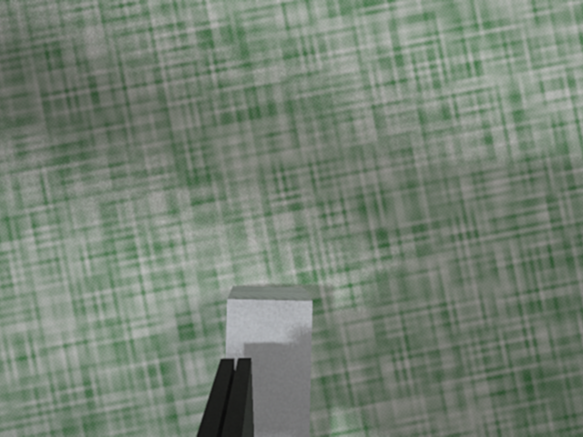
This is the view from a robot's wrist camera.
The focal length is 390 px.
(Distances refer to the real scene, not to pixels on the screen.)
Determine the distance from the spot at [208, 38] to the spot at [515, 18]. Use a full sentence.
The spot at [515, 18] lies at a distance from the spot at [208, 38] of about 4 in.

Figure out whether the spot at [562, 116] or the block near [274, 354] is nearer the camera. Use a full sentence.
Of the block near [274, 354] and the spot at [562, 116], the camera is closer to the block near [274, 354].

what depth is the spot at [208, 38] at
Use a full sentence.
The camera is separated from the spot at [208, 38] by 5 in.

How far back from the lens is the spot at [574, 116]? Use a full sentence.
In camera coordinates, the spot at [574, 116] has a depth of 6 in.

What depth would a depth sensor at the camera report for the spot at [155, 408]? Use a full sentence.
The spot at [155, 408] lies at roughly 5 in from the camera.

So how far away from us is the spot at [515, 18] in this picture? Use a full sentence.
The z-distance from the camera to the spot at [515, 18] is 6 in.

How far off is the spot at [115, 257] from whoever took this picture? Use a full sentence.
The photo places the spot at [115, 257] at a depth of 5 in.

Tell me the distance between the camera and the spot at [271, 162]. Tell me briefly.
The spot at [271, 162] sits 5 in from the camera.

